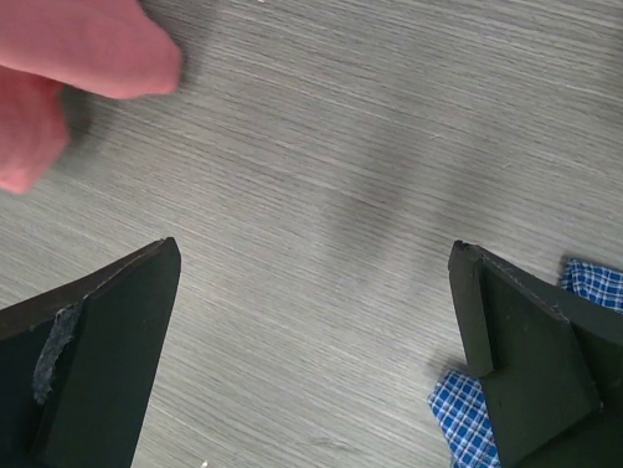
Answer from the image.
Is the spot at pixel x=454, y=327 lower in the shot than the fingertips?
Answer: yes
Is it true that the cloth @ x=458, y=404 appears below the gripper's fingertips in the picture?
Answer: yes
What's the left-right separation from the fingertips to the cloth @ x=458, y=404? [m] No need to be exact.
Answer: right by 0.07m
